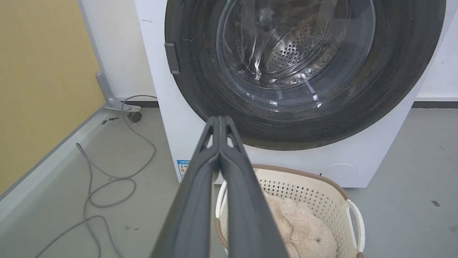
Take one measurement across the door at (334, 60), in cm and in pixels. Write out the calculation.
Physical size: about 48.0 cm
Edges: (168, 60), (429, 60)
Apparent size = 429 - 168 = 261 px
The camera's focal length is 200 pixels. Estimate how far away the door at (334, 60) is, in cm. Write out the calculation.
Distance from the camera = focal length * physical size / apparent size = 200 * 48.0 / 261 = 36.8 cm
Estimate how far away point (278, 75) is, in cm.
47.9
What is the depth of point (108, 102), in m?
1.063
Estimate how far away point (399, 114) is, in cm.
45.1
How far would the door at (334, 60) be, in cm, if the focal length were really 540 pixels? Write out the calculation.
Distance from the camera = focal length * physical size / apparent size = 540 * 48.0 / 261 = 99.3 cm
